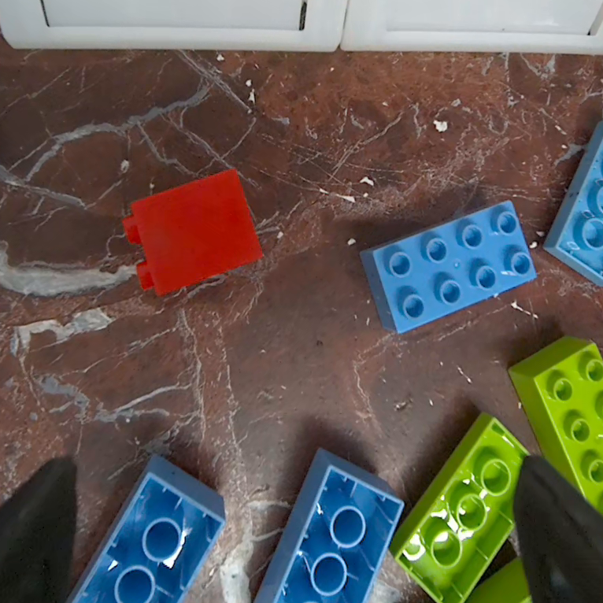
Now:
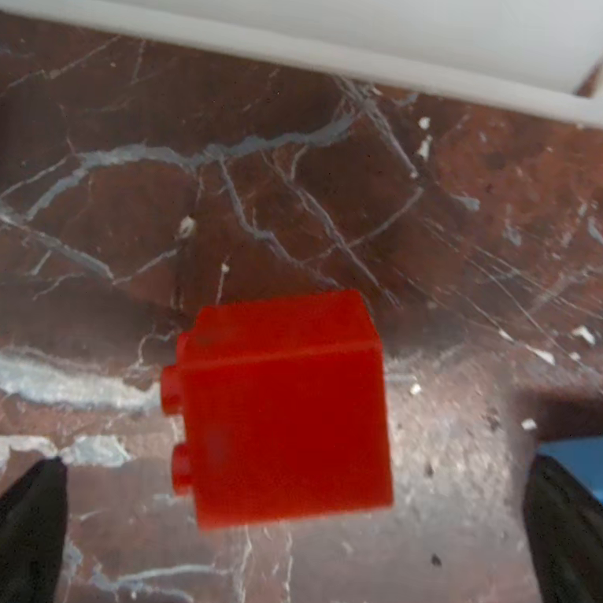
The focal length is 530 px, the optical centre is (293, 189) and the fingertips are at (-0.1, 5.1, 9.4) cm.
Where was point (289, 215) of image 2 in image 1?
[184, 147]
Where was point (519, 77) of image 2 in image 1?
[271, 27]
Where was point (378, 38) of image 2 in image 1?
[200, 21]
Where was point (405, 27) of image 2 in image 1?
[210, 13]
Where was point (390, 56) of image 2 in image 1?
[208, 28]
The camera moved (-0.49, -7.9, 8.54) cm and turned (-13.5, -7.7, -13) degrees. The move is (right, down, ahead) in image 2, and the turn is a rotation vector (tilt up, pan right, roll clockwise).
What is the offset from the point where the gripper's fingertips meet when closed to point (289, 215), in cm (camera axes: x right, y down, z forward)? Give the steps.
In image 1: (184, 147)
Lens distortion: small
With the camera's turn undone = (184, 147) rotated by (13.5, 7.7, 13) degrees = (280, 3)
Disparity in y = 3 - 215 = -212 px
Pixels from centre = 3 - 189 = -186 px
Depth = (focal length * move down - pixels from centre * move ahead) / disparity = (530 * (-7.9) - (-186) * 8.54) / (-212) = (-4187 - (-1588.44)) / (-212) = -2598.56 / (-212) = 12.3 cm
Right of the camera = (x - centre x) * depth / focal length = (289 - 293) * 12.3 / 530 = -0.1 cm
Down from the camera = (y - centre y) * depth / focal length = (215 - 189) * 12.3 / 530 = 0.6 cm
From the fingertips = (right, down, depth) - fingertips = (-0.1, 0.6, 12.3) - (-0.1, 5.1, 9.4) = (0.0, -4.5, 2.9) cm
Is that point where the fingertips would close? no
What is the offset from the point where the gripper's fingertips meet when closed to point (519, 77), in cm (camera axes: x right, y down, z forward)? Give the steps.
In image 1: (271, 27)
Lens distortion: small, but non-square pixels can throw off triangulation
Depth ≈ 9.0 cm
Right of the camera = (x - centre x) * depth / focal length = (519 - 293) * 9.0 / 530 = 3.8 cm
Down from the camera = (y - centre y) * depth / focal length = (77 - 189) * 9.0 / 530 = -1.9 cm
From the fingertips = (right, down, depth) - fingertips = (3.8, -1.9, 9.0) - (-0.1, 5.1, 9.4) = (3.9, -7.0, -0.4) cm
Is that point where the fingertips would close? no
